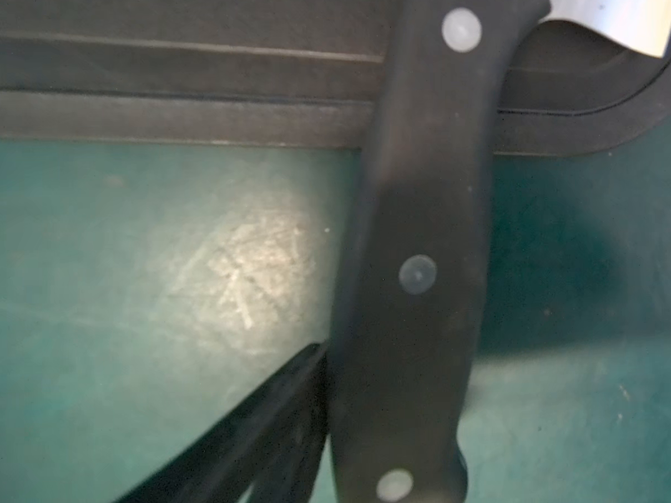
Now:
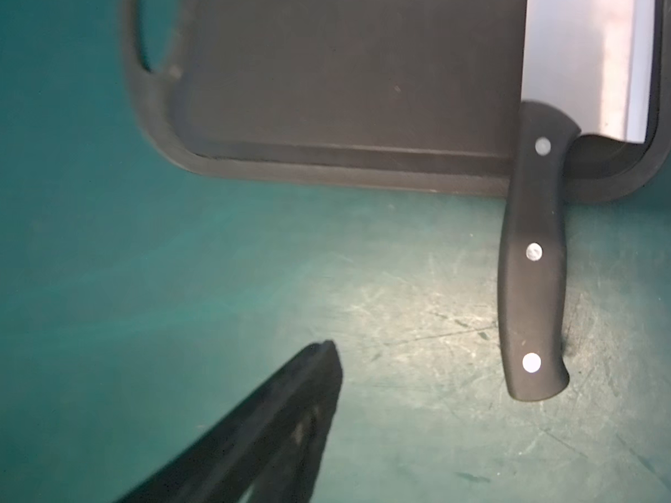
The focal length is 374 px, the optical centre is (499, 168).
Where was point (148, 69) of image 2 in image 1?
out of view
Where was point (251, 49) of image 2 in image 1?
out of view
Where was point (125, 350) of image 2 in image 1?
out of view
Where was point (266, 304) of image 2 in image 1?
out of view
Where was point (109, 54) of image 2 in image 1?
out of view
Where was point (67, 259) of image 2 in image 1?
out of view
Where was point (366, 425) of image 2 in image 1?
out of view
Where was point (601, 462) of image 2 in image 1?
out of view
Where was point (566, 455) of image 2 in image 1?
out of view
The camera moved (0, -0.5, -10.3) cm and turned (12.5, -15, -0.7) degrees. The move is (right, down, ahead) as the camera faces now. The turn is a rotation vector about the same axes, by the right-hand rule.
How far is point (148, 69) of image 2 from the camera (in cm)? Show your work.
Same point in image 1: out of view, so can't triangulate
Depth ≈ 22.1 cm
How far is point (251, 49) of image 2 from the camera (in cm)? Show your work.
Same point in image 1: out of view, so can't triangulate
Depth ≈ 21.5 cm
